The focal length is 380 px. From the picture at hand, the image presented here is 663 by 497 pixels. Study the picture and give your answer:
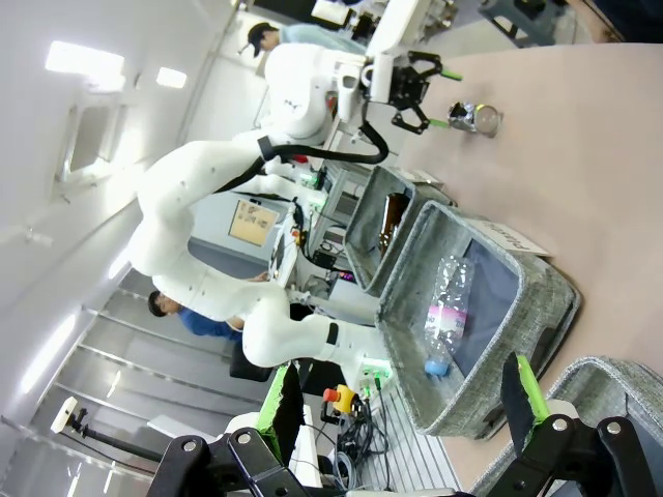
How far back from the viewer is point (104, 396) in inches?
109.22

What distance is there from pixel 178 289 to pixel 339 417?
2.130ft

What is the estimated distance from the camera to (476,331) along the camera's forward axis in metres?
0.479

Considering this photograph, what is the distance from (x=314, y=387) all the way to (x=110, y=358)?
2.255m

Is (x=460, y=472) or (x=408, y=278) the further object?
(x=408, y=278)

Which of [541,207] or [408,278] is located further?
[408,278]

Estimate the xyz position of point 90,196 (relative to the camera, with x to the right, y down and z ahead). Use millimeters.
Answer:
(-2068, -561, 2850)

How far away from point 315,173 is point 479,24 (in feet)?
5.501

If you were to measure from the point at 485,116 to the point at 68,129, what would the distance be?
2.705 m

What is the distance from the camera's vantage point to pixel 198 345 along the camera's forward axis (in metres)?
3.661

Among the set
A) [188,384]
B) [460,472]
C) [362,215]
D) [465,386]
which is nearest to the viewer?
[465,386]

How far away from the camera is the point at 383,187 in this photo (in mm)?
848

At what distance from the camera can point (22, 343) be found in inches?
85.30

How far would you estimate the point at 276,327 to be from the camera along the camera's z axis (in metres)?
0.867

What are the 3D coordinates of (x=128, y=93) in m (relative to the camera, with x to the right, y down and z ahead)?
(-1.770, -1.494, 2.852)

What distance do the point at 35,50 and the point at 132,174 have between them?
92.57 inches

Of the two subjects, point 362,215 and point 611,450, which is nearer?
point 611,450

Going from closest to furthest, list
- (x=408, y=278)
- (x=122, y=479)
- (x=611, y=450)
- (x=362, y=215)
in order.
(x=611, y=450), (x=408, y=278), (x=362, y=215), (x=122, y=479)

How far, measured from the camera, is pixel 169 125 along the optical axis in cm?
426.5

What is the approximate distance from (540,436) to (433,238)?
0.514 meters

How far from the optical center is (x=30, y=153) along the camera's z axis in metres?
1.770

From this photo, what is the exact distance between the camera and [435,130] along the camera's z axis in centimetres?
77.2

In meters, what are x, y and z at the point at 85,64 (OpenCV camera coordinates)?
(-1.653, -1.343, 1.975)
